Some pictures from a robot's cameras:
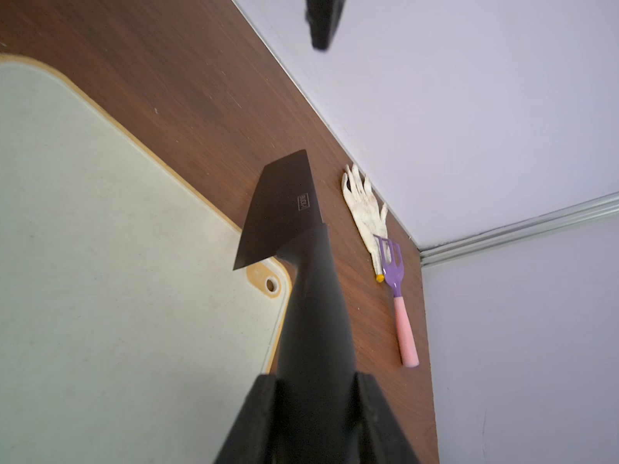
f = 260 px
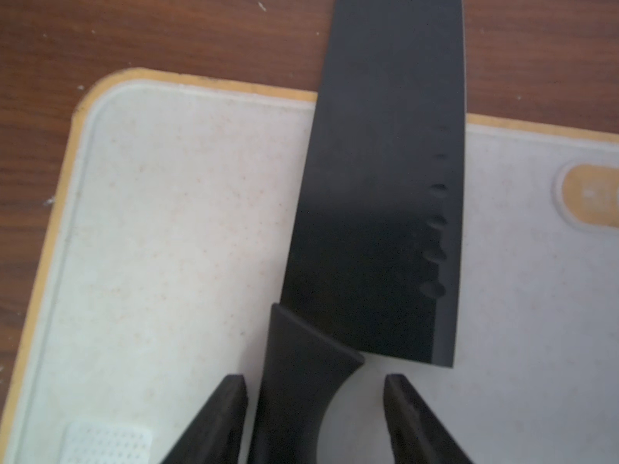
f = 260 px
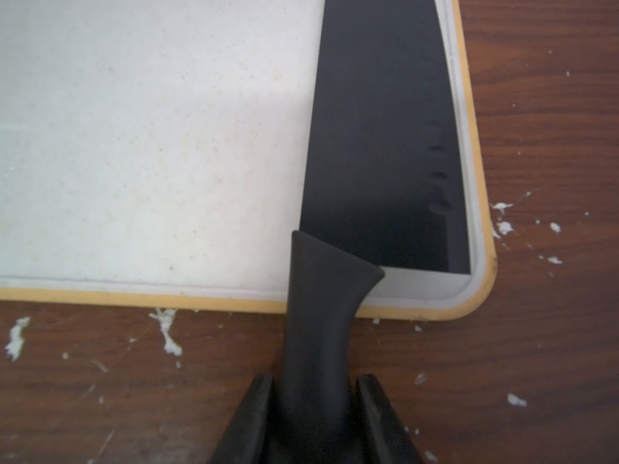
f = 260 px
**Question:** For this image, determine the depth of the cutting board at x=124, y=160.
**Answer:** 119 mm from the camera.

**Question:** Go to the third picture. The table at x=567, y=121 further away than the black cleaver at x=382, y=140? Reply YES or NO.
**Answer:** YES

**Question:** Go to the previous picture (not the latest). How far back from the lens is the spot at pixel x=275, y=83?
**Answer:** The spot at pixel x=275, y=83 sits about 120 mm away.

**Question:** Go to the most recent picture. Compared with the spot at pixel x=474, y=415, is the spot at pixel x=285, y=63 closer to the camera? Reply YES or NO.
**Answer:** NO

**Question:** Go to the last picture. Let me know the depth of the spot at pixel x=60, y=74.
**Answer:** It's 129 mm away.

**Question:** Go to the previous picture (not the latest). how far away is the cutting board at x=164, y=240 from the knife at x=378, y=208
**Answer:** Approximately 85 mm.

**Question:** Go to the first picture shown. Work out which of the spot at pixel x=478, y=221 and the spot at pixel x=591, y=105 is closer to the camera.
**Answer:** The spot at pixel x=591, y=105 is nearer.

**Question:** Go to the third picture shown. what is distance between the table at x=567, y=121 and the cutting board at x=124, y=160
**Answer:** Somewhere around 228 mm.

